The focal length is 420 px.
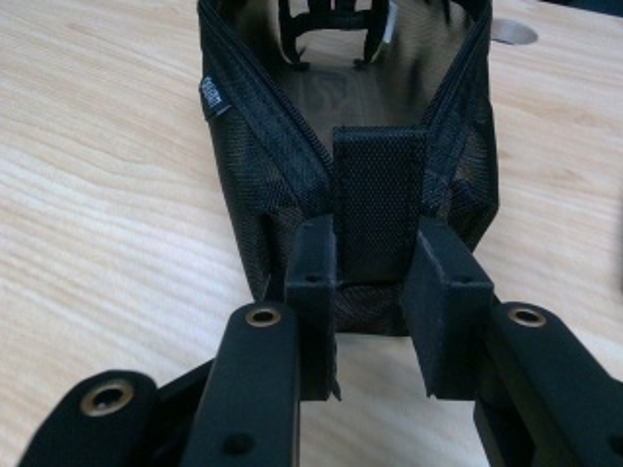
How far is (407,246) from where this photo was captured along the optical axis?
0.091 metres

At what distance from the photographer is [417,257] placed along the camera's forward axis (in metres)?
0.089

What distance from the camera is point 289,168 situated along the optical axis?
0.099 m

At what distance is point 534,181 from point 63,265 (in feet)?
0.700

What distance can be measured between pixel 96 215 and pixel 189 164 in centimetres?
4.8

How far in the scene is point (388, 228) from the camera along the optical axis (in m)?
0.090

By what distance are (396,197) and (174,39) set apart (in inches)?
10.62

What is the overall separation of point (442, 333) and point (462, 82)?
0.073 meters

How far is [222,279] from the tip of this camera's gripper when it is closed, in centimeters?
7.1

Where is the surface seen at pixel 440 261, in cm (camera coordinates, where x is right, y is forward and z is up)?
(2.5, 7.9, -0.5)

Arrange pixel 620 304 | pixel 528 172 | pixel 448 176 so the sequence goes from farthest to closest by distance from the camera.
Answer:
pixel 528 172 → pixel 620 304 → pixel 448 176

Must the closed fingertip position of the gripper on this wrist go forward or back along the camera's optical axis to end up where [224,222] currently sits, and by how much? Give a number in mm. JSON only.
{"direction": "forward", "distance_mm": 71}

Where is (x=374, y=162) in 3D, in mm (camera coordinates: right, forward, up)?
(13, 84, 14)

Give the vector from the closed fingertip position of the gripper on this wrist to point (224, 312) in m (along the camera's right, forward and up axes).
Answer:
(-0.044, 0.042, -0.022)

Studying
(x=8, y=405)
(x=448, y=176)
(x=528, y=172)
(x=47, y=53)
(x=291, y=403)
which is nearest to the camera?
(x=291, y=403)

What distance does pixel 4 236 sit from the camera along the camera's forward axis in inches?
6.89

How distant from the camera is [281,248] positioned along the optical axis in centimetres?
10.6

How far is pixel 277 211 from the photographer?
10.1cm

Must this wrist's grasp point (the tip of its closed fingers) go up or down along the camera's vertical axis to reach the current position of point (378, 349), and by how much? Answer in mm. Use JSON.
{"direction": "down", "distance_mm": 33}

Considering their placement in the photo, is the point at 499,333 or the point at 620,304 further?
the point at 620,304

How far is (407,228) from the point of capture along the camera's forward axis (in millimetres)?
90

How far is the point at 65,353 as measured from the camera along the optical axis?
0.143 meters

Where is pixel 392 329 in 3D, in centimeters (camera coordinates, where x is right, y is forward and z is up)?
(2.7, 14.1, -3.2)

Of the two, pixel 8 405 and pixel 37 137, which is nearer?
pixel 8 405

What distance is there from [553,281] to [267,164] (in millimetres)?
131

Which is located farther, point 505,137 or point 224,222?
point 505,137

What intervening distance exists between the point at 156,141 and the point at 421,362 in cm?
18.4
